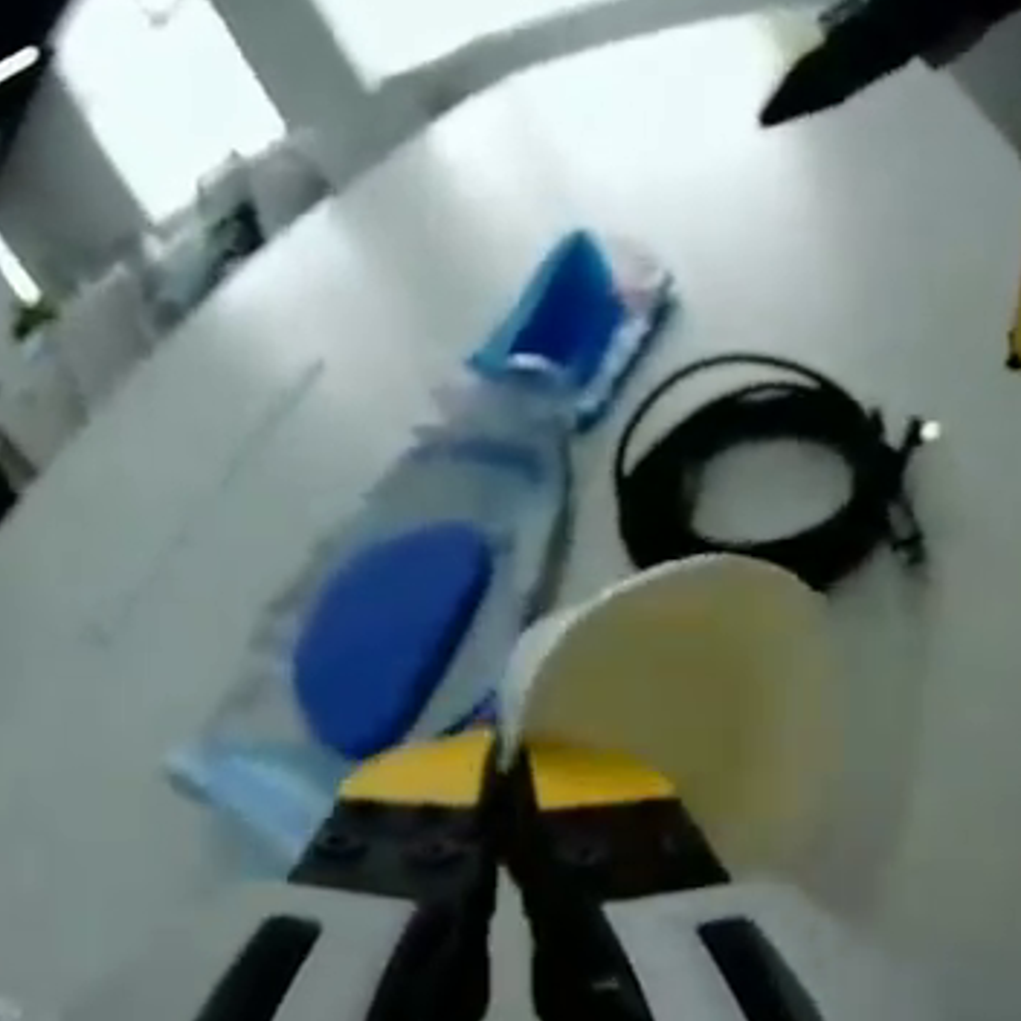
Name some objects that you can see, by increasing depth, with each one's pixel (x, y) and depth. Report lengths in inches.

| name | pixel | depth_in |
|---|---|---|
| blue oval object | [369, 654] | 9.1 |
| black coiled cable | [654, 494] | 9.2 |
| clear plastic bag | [494, 456] | 11.0 |
| blue plastic packet | [587, 311] | 13.3 |

